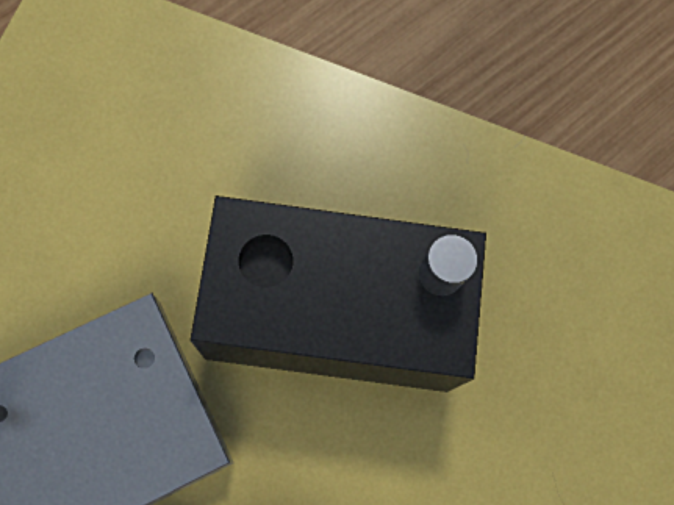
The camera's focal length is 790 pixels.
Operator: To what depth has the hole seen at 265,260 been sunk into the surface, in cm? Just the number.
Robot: 0.8
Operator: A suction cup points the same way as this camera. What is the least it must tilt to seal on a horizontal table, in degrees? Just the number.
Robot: 16
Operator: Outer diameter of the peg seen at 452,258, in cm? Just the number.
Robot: 1.3
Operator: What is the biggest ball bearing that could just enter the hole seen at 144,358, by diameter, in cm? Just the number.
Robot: 0.6
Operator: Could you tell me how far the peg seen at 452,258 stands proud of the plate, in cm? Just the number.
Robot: 1.7
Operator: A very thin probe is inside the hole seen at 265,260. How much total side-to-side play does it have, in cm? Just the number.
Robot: 1.5
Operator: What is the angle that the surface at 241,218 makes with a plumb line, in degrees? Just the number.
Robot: 90
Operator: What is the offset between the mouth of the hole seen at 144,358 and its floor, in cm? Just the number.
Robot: 0.4
